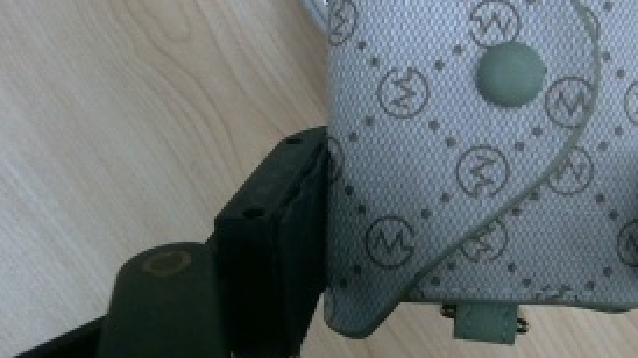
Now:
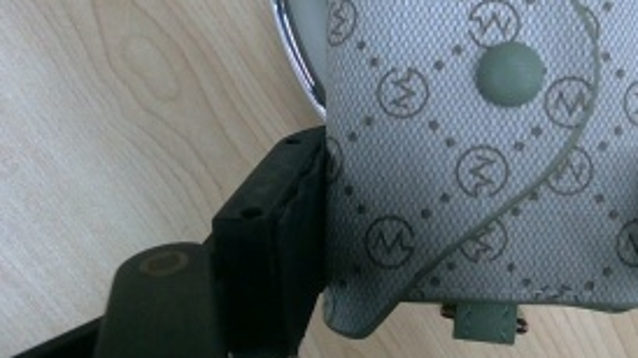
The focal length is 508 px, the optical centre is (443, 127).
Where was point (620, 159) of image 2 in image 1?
moved
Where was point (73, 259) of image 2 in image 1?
[86, 193]
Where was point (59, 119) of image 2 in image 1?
[77, 57]
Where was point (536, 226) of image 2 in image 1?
moved
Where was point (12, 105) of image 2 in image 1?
[35, 43]
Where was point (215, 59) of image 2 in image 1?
[223, 3]
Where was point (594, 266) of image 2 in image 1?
moved
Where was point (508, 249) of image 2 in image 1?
moved
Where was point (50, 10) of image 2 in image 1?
out of view
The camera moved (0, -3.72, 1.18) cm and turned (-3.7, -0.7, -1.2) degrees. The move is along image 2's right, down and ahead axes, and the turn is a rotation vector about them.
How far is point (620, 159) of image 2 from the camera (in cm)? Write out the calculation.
In image 1: it moved, so can't triangulate
Depth ≈ 7.5 cm
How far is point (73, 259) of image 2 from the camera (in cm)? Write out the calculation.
In image 1: (86, 193)
Lens distortion: small
With the camera's turn undone = (86, 193) rotated by (3.7, 0.7, 1.2) degrees = (96, 152)
Parallax in y = 152 - 259 = -107 px
Pixels from centre = 152 - 127 = 25 px
Depth = (focal length × move down - pixels from centre × move ahead) / parallax = (508 × (-3.72) - 25 × 1.18) / (-107) = (-1889.76 - 29.5) / (-107) = -1919.26 / (-107) = 17.9 cm
